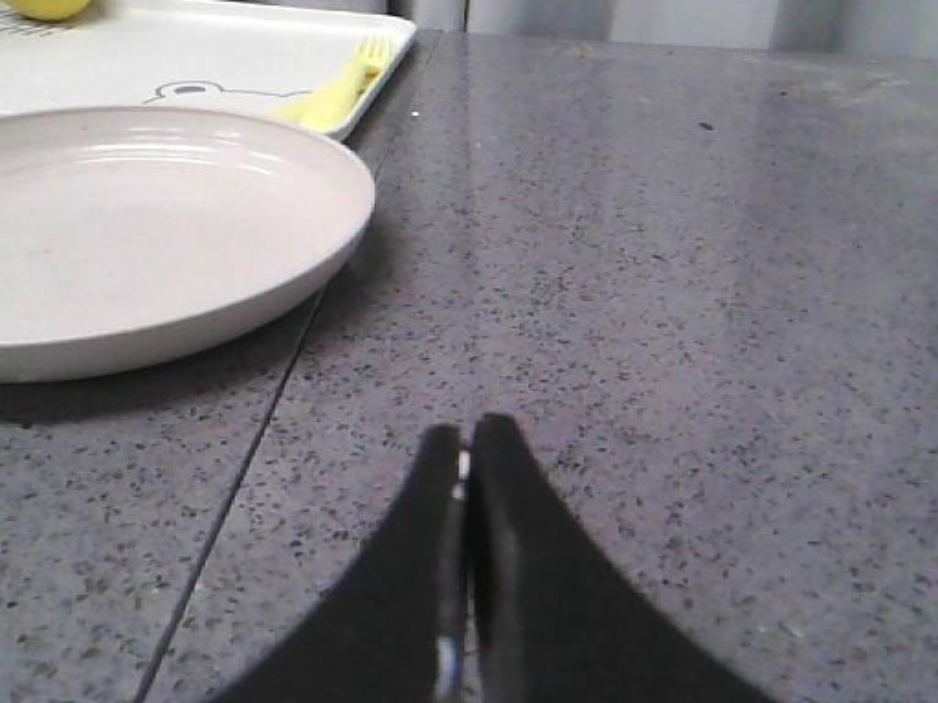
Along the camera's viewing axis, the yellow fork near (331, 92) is 49 cm out.
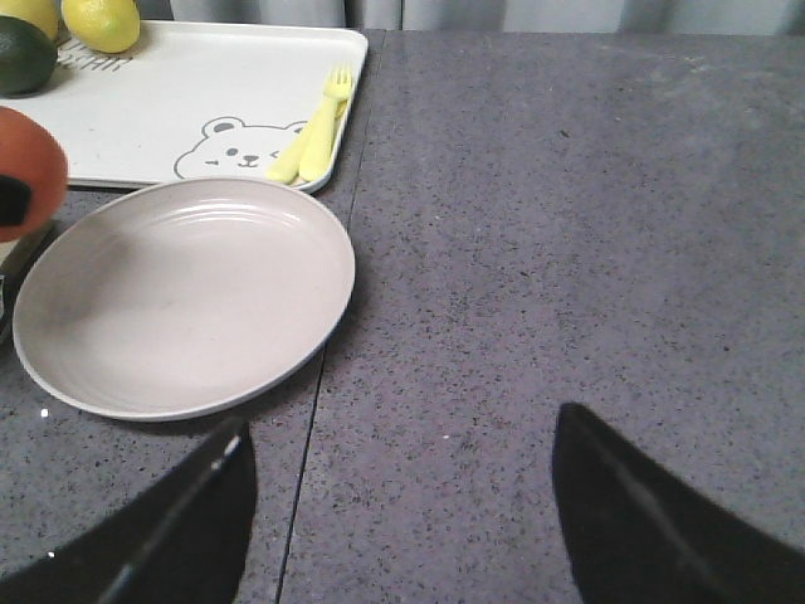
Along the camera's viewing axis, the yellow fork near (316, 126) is 52 cm out.
